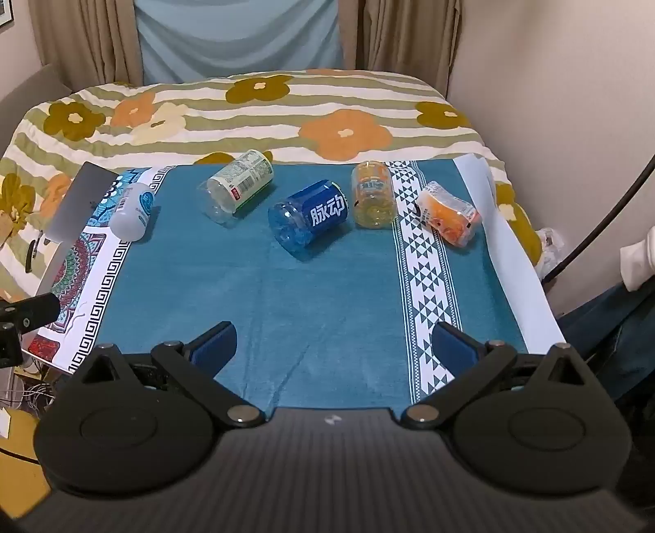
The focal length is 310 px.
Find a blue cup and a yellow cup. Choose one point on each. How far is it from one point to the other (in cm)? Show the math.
Blue cup: at (310, 219), depth ≈ 35.0 cm
Yellow cup: at (373, 195), depth ≈ 37.5 cm
Gap across the image ≈ 8.5 cm
Depth gap = 37.5 − 35.0 = 2.5 cm
Straight-line distance = √(gap across the image² + depth gap²) = √(8.5² + 2.5²) = 8.9 cm
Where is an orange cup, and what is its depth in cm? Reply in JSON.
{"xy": [448, 213], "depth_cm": 36.7}
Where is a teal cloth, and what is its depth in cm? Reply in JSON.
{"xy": [328, 279], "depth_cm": 36.4}
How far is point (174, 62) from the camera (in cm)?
125.3
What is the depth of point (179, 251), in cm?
38.3
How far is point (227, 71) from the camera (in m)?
1.361
